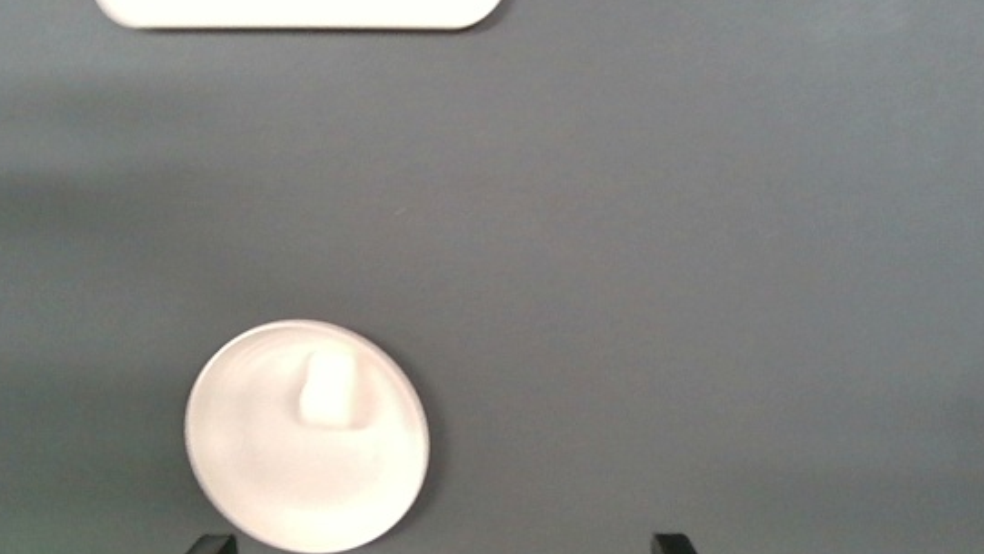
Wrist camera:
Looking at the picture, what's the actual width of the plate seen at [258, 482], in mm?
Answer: 200 mm.
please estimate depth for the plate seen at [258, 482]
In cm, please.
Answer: 59.5 cm.
